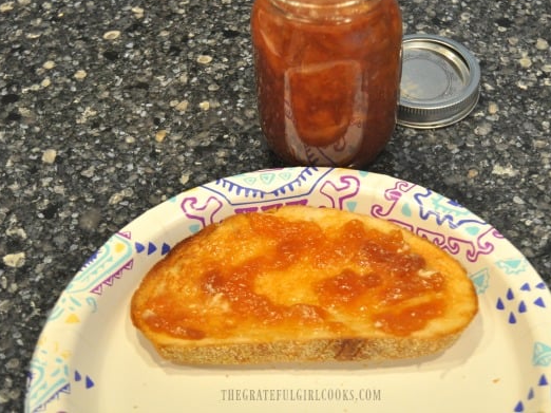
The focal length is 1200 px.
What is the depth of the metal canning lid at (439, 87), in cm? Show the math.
Endpoints: (435, 35), (435, 128)
Actual size ≈ 5.6 cm
Size in pixels = 128 − 35 = 93 px
Depth = focal length × actual size / size in pixels = 1200 × 5.6 / 93 = 72.3 cm
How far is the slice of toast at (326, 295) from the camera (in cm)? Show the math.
Endpoints: (130, 301), (474, 288)
Actual size ≈ 17.0 cm
Size in pixels = √((474 − 130)² + (301 − 288)²) = 344 px
Depth = focal length × actual size / size in pixels = 1200 × 17.0 / 344 = 59.3 cm
